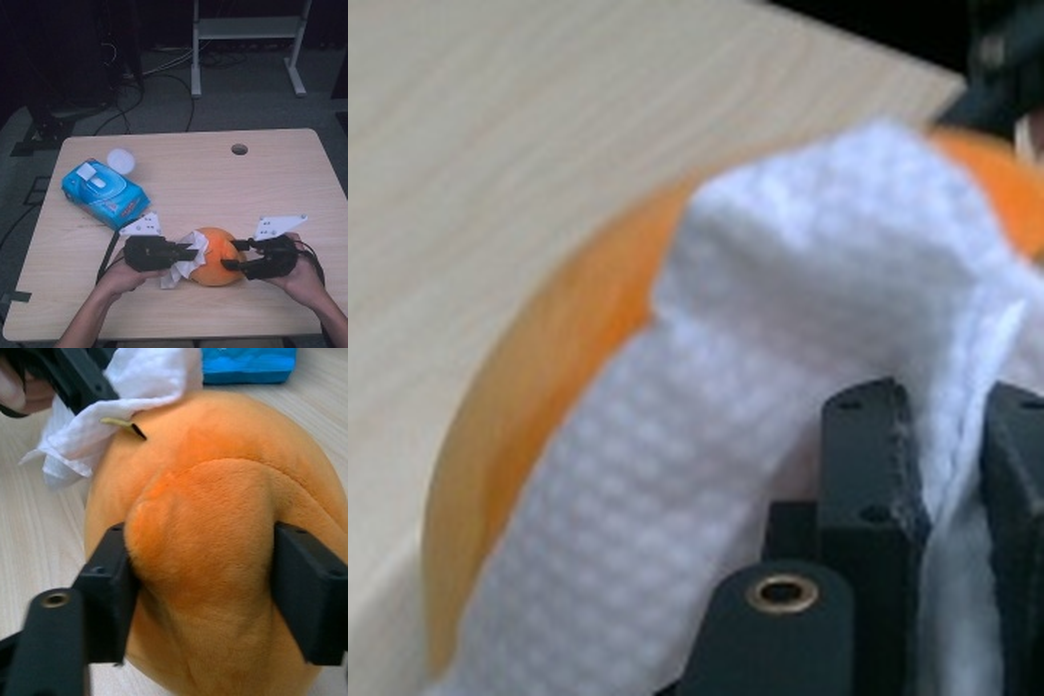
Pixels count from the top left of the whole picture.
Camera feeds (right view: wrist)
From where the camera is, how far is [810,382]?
3.87 inches

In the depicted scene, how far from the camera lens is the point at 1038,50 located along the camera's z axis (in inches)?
6.93

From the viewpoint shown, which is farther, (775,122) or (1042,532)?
(775,122)

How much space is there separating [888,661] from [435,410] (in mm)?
183

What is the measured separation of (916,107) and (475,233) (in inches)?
9.34

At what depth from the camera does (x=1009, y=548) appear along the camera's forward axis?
0.077 m

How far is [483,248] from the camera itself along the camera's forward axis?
11.45 inches

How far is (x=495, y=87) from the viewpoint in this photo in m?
0.372

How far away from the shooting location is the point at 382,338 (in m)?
0.254

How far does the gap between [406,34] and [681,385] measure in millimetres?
345

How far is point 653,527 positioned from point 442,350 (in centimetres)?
17.1

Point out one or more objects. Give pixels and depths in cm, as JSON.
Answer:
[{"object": "white wipe", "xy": [807, 410], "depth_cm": 9.8}]

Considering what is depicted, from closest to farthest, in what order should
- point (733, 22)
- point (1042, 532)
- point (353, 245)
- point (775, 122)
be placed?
point (1042, 532) < point (353, 245) < point (775, 122) < point (733, 22)

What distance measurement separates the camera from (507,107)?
1.188 ft

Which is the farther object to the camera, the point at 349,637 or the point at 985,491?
the point at 349,637

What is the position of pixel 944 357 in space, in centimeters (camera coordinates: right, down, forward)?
(2.7, 0.1, 9.2)

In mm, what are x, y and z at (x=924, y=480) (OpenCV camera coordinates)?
(24, 14, 88)

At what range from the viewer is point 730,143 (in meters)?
0.368
